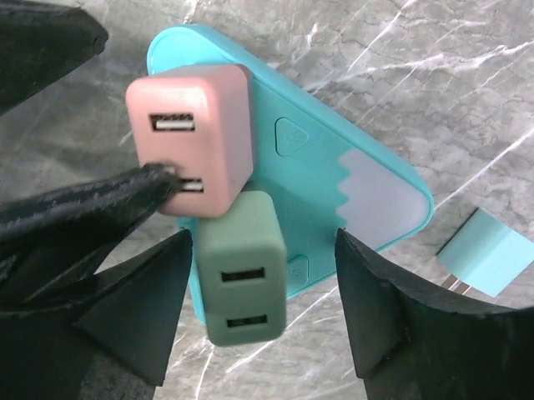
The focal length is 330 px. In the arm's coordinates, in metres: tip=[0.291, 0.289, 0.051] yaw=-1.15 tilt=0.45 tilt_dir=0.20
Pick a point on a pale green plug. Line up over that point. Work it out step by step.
Pale green plug: pixel (242, 253)
Spot straight below the gripper: (261, 238)
Error right in the image ≈ -0.008 m
Error up in the image ≈ 0.027 m, after correcting for the viewing angle (in raw pixels, the point is below the landing spot)
Image right, in the arm's axes = (cos(yaw), sin(yaw)) = (cos(-1.15), sin(-1.15)) = (0.408, -0.913)
Image up, in the arm's axes = (-sin(yaw), cos(yaw)) = (0.913, 0.408)
Move = error right · image right + error up · image up = -0.008 · (0.408, -0.913) + 0.027 · (0.913, 0.408) = (0.021, 0.018) m
Target = tip + move = (0.291, 0.289) + (0.021, 0.018) = (0.312, 0.307) m
Distance to move = √(0.021² + 0.018²) = 0.028 m
Lined up before moving (within 0.02 m)? 0.028 ≥ 0.02, so no
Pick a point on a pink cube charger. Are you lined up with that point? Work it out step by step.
Pink cube charger: pixel (188, 112)
Spot straight below the gripper: (261, 238)
Error right in the image ≈ -0.020 m
Error up in the image ≈ 0.065 m
Image right, in the arm's axes = (cos(yaw), sin(yaw)) = (cos(-1.15), sin(-1.15)) = (0.408, -0.913)
Image up, in the arm's axes = (-sin(yaw), cos(yaw)) = (0.913, 0.408)
Move = error right · image right + error up · image up = -0.020 · (0.408, -0.913) + 0.065 · (0.913, 0.408) = (0.051, 0.045) m
Target = tip + move = (0.291, 0.289) + (0.051, 0.045) = (0.342, 0.334) m
Distance to move = √(0.051² + 0.045²) = 0.068 m
Lined up (within 0.02 m)? 0.068 ≥ 0.02, so no
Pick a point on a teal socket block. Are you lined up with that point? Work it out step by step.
Teal socket block: pixel (486, 254)
Spot straight below the gripper: (261, 238)
Error right in the image ≈ 0.133 m
Error up in the image ≈ -0.032 m
Image right, in the arm's axes = (cos(yaw), sin(yaw)) = (cos(-1.15), sin(-1.15)) = (0.408, -0.913)
Image up, in the arm's axes = (-sin(yaw), cos(yaw)) = (0.913, 0.408)
Move = error right · image right + error up · image up = 0.133 · (0.408, -0.913) + (-0.032) · (0.913, 0.408) = (0.025, -0.134) m
Target = tip + move = (0.291, 0.289) + (0.025, -0.134) = (0.316, 0.155) m
Distance to move = √(0.025² + (-0.134)²) = 0.136 m
Lined up (within 0.02 m)? 0.136 ≥ 0.02, so no
